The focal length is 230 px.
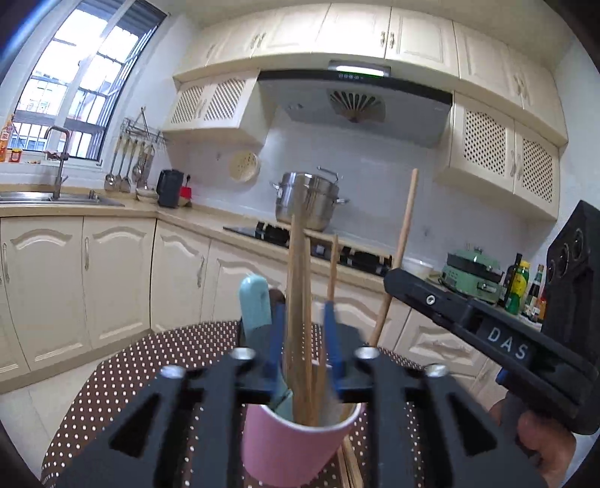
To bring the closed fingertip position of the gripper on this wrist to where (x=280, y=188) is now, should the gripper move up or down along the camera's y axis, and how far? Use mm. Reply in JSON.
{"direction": "up", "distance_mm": 317}

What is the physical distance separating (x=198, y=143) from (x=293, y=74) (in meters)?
1.082

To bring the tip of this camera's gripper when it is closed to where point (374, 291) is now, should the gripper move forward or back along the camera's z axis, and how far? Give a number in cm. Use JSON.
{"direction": "forward", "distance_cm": 58.8}

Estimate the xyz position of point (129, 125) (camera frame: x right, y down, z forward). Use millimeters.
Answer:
(-1156, -840, 1054)

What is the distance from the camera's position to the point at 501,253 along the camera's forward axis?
39.74 inches

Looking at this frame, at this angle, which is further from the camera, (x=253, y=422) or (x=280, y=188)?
(x=280, y=188)

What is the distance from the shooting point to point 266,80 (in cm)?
87.2

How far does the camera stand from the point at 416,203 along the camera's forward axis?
1164mm

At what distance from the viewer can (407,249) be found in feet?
3.940

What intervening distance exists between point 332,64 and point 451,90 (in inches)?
24.06

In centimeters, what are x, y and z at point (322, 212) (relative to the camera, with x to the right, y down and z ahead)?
(9.0, -17.3, 101.4)

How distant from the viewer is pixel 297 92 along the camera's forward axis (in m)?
0.966

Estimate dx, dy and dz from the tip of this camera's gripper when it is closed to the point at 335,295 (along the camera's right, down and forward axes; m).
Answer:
(0.111, 0.111, 0.630)

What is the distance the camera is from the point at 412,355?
27.31 inches

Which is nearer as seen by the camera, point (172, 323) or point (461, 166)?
point (461, 166)

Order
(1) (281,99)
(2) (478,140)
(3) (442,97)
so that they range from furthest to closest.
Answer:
(1) (281,99), (2) (478,140), (3) (442,97)

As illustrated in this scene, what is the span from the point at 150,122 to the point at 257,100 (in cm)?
81.7

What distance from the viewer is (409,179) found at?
45.84 inches

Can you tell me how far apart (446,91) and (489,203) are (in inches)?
29.29

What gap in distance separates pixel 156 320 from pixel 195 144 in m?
1.345

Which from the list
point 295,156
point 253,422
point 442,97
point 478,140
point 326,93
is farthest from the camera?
point 295,156

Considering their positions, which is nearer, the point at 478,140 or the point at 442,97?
the point at 442,97

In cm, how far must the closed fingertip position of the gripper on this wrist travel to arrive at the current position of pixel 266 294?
2.7

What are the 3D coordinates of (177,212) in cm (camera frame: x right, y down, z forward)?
(-68.2, -21.4, 113.0)

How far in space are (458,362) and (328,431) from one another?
835 millimetres

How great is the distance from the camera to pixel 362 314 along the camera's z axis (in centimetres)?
73.7

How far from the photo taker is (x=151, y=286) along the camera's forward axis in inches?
41.94
